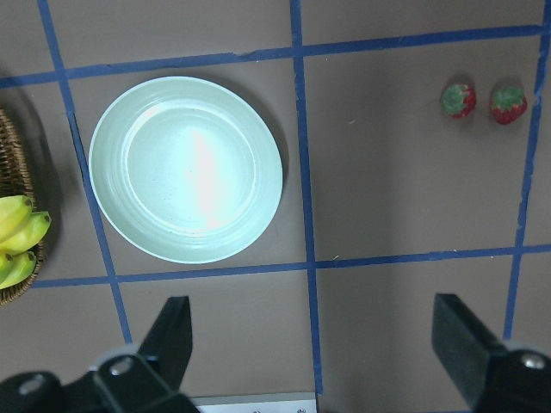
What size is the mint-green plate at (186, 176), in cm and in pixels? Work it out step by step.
Actual size: about 19.6 cm
Edges: (89, 169), (281, 169)
Size in pixels = 281 - 89 = 192 px
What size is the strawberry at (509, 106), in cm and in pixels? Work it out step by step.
Actual size: about 3.2 cm
Edges: (500, 88), (515, 118)
Size in pixels = sqrt((515 - 500)^2 + (118 - 88)^2) = 34 px
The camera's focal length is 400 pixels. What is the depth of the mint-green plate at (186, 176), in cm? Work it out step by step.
Depth = focal length * actual size / size in pixels = 400 * 19.6 / 192 = 40.8 cm
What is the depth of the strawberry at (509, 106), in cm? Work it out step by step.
Depth = focal length * actual size / size in pixels = 400 * 3.2 / 34 = 37.6 cm
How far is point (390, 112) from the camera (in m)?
0.411
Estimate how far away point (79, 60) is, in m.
0.398
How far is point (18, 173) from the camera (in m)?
0.418
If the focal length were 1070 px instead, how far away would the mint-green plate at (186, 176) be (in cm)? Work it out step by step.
Depth = focal length * actual size / size in pixels = 1070 * 19.6 / 192 = 109.2 cm
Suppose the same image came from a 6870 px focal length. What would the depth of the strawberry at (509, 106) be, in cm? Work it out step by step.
Depth = focal length * actual size / size in pixels = 6870 * 3.2 / 34 = 646.6 cm
